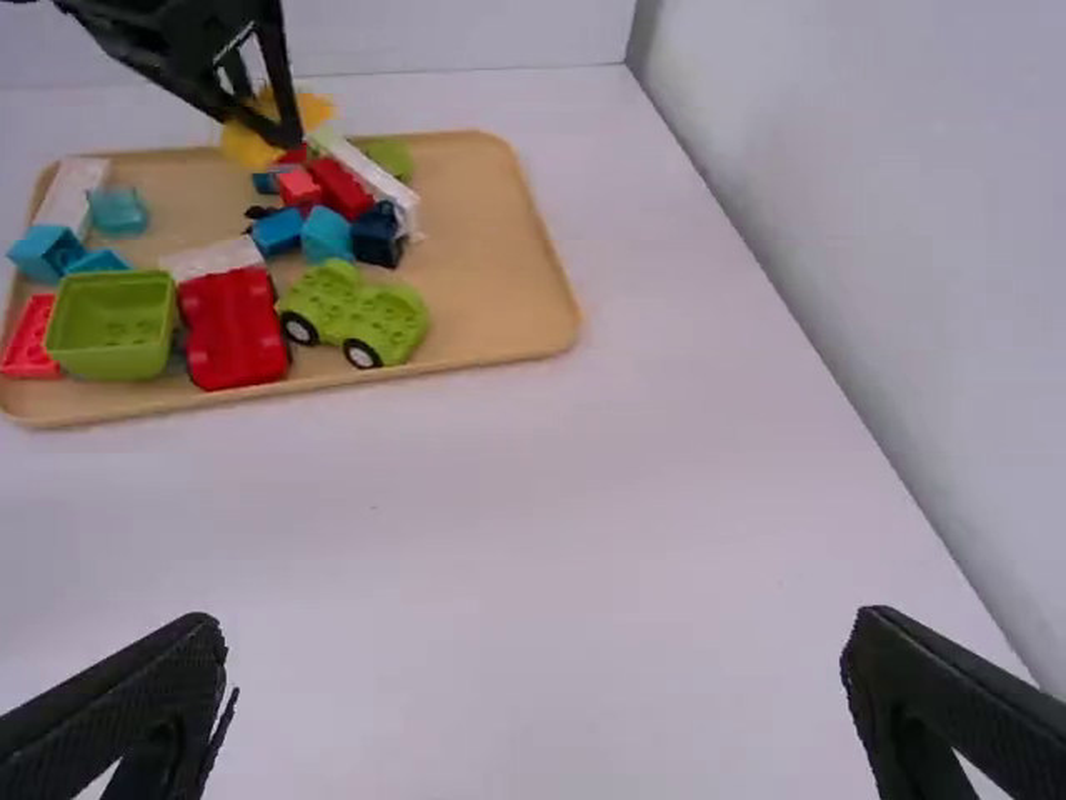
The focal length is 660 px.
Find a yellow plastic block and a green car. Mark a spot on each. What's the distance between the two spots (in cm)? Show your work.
Yellow plastic block: at (242, 145), depth ≈ 38.4 cm
Green car: at (330, 307), depth ≈ 44.0 cm
Gap across the image ≈ 9.4 cm
Depth gap = 44.0 − 38.4 = 5.6 cm
Distance = √(gap across the image² + depth gap²) = √(9.4² + 5.6²) = 10.9 cm
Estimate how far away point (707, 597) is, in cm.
37.7
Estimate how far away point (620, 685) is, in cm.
34.3
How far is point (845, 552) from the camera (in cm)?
40.6
